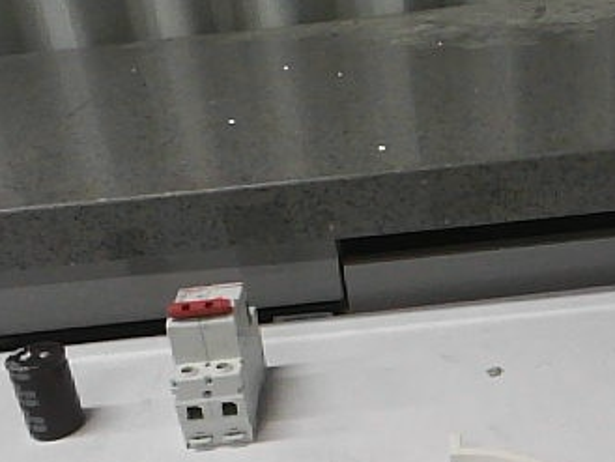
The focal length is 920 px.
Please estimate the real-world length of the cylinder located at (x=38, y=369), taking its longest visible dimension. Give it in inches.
Around 2 inches, longest side.
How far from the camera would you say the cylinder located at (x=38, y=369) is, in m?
About 0.49 metres from the camera.
